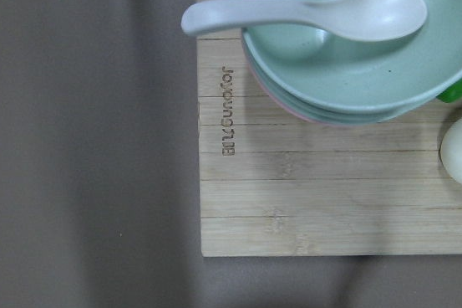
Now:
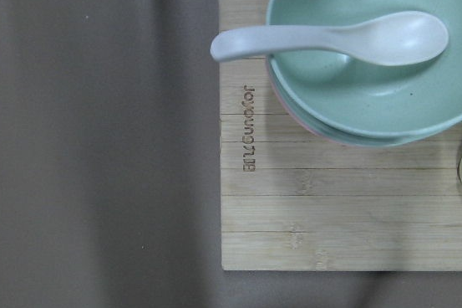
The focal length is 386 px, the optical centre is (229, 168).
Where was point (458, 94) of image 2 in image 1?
[435, 69]
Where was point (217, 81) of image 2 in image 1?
[195, 63]
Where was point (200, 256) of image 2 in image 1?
[180, 243]
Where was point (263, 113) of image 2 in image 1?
[242, 95]
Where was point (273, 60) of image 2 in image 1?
[246, 34]
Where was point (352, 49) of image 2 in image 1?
[330, 24]
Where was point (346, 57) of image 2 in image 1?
[323, 33]
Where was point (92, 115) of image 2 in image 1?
[66, 98]
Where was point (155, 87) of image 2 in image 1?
[131, 69]
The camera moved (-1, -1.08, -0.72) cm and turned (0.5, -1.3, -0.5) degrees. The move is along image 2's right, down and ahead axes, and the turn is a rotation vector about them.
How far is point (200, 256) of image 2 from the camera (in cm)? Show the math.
Same point in image 1: (180, 243)
Lens distortion: small
Without the rotation = (180, 243) rotated by (-0.5, 1.3, 0.5) degrees = (188, 246)
Disparity in x = 188 − 200 = -12 px
Pixels from centre = 188 − 229 = -41 px
Depth = (focal length × move right − pixels from centre × move ahead) / disparity = (386 × (-1) − (-41) × (-0.72)) / (-12) = (-386 − 29.52) / (-12) = -415.52 / (-12) = 34.6 cm
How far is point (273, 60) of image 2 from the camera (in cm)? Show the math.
Same point in image 1: (246, 34)
Lens distortion: small
Without the rotation = (246, 34) rotated by (-0.5, 1.3, 0.5) degrees = (256, 38)
Disparity in y = 38 − 60 = -22 px
Pixels from centre = 38 − 168 = -130 px
Depth = (focal length × move down − pixels from centre × move ahead) / disparity = (386 × (-1.08) − (-130) × (-0.72)) / (-22) = (-416.88 − 93.6) / (-22) = -510.48 / (-22) = 23.2 cm
